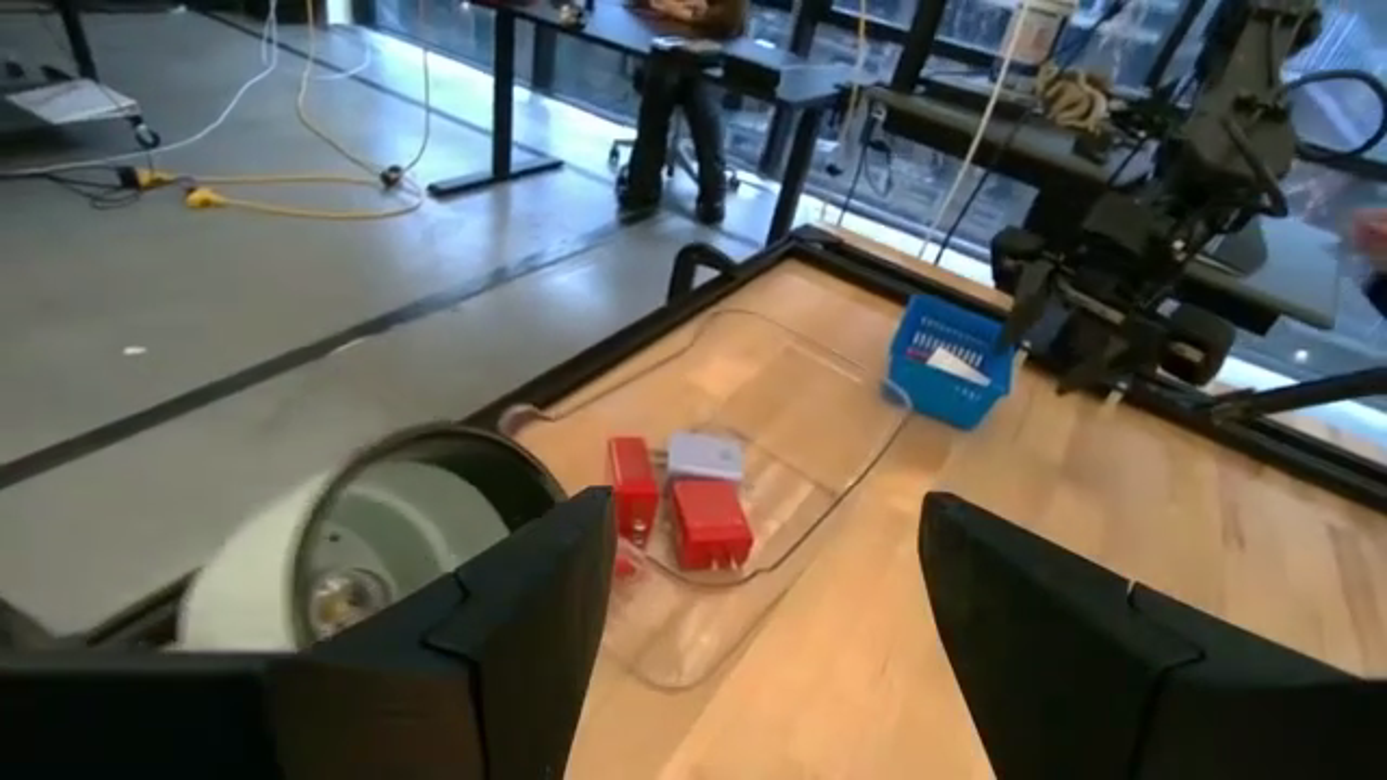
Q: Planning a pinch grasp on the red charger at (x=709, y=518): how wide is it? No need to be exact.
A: 0.05 m
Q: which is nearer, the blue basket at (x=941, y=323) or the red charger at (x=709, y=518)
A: The red charger
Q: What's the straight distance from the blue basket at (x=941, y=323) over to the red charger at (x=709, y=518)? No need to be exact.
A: 0.43 m
